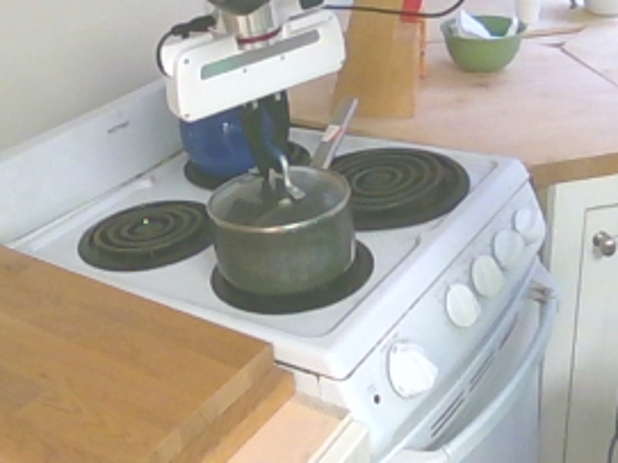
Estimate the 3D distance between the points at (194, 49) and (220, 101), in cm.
6.3
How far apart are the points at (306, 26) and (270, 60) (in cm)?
5.2
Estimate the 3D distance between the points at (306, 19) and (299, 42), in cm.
2.9
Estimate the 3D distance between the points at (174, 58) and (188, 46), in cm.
1.8
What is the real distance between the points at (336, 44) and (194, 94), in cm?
16.7
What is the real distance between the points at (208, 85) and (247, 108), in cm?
5.8
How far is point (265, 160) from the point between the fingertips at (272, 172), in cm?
2.7
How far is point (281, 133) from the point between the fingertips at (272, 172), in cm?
5.0
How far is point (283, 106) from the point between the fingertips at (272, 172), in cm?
8.0
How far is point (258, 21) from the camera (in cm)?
90.1
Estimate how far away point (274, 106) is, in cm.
97.8
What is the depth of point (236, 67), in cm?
93.4
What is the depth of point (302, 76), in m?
0.975
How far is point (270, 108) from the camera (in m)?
0.977
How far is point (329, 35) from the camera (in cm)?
97.4
